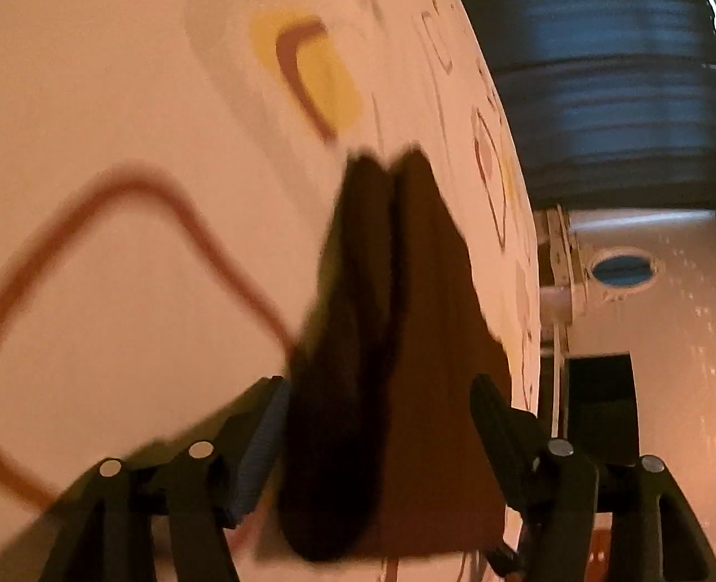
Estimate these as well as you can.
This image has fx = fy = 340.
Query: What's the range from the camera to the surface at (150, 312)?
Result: approximately 0.078 m
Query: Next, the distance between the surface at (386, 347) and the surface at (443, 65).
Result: approximately 0.437 m
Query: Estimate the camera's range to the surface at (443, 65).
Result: approximately 0.399 m
